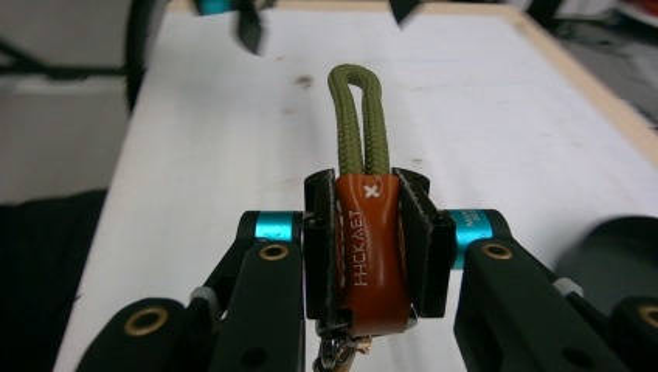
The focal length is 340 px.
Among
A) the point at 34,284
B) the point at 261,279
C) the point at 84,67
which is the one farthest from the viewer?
the point at 84,67

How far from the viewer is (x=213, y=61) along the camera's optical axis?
38.5 centimetres

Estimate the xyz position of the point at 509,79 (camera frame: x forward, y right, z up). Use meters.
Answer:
(0.413, 0.224, 0.132)

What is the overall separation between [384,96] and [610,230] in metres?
0.232

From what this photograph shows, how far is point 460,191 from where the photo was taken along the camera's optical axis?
28.6cm

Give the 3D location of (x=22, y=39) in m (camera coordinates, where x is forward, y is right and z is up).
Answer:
(1.431, -1.304, 0.630)

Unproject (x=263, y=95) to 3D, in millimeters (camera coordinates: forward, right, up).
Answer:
(352, -68, 96)

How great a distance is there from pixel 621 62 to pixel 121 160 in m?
2.438

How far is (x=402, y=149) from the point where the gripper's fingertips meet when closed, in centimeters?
21.5

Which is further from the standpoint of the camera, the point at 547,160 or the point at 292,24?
the point at 292,24

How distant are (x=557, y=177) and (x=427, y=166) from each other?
4.79 inches

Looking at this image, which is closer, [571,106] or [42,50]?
[571,106]

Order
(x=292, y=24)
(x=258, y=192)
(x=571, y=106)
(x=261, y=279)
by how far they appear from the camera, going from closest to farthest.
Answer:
(x=261, y=279) < (x=258, y=192) < (x=571, y=106) < (x=292, y=24)

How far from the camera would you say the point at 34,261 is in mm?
322

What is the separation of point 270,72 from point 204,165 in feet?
0.504

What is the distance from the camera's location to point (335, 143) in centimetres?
31.3

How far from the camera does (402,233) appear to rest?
90 mm

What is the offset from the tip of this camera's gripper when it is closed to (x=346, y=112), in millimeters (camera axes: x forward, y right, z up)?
(2, -3, 34)

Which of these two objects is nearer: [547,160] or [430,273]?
[430,273]

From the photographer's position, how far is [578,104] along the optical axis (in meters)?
0.388

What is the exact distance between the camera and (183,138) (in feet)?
0.988

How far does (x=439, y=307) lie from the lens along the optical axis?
0.260 feet

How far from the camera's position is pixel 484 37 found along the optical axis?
48.1 centimetres

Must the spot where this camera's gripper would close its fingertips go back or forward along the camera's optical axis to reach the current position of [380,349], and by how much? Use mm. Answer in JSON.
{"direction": "forward", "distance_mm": 86}

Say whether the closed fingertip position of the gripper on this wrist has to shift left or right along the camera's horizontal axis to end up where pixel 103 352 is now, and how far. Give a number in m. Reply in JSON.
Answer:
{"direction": "left", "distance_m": 0.042}

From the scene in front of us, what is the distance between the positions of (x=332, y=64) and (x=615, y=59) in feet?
7.244

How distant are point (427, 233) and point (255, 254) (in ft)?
0.122
